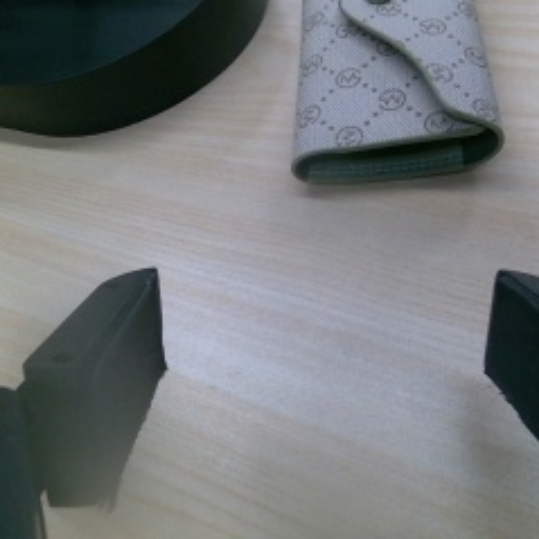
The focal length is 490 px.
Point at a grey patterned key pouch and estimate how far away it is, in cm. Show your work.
Location: (395, 116)
Edge pixels: (301, 90), (492, 90)
Span in the image = 492 − 301 = 191 px
True span ≈ 6.1 cm
Depth = focal length × true span / span in the image = 490 × 6.1 / 191 = 15.6 cm
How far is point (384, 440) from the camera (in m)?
0.13
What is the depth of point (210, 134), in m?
0.20
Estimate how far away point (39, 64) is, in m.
0.25
